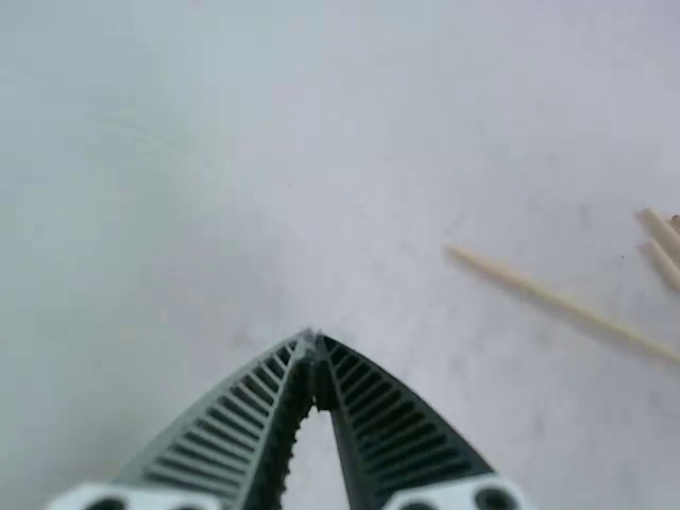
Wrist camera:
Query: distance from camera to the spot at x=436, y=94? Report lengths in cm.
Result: 21.4
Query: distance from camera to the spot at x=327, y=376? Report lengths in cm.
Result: 11.9
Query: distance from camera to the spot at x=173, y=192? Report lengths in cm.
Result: 20.5
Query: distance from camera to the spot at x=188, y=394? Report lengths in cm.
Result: 18.2
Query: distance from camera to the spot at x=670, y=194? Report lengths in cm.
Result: 19.9
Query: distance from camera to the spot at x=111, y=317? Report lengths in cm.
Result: 19.1
